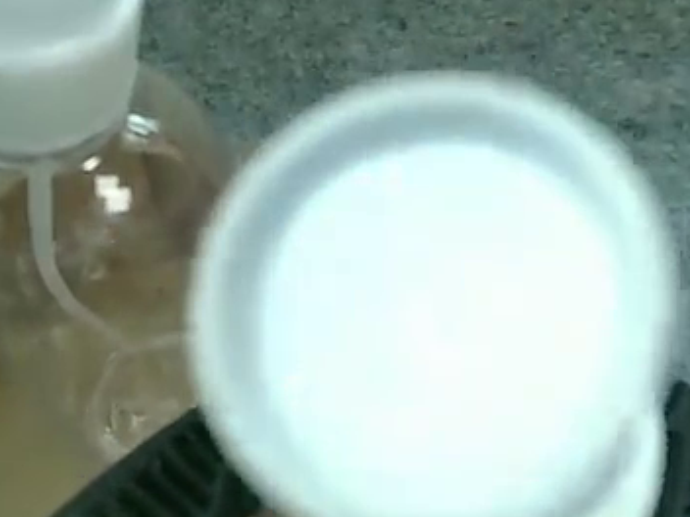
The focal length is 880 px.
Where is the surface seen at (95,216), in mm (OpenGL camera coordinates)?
(-30, 5, -105)

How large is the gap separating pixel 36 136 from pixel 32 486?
110 mm

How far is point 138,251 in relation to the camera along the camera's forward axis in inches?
4.47

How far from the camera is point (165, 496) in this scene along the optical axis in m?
0.099

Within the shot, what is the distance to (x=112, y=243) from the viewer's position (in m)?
0.110

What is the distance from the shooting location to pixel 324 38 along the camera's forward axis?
0.809 ft

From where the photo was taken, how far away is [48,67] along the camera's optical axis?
80mm

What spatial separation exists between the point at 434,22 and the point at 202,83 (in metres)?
0.069

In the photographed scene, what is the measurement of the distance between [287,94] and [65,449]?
10.6 cm

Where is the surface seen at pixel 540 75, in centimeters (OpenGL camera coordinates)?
(5.4, 5.0, -24.0)

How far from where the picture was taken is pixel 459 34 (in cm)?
24.8

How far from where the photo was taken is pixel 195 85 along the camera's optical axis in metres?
0.235

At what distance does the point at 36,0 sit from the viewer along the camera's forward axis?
0.073 m

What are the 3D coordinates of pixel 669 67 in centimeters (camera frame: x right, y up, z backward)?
(9.0, 5.3, -24.2)

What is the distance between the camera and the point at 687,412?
0.356ft

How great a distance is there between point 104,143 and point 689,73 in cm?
19.1
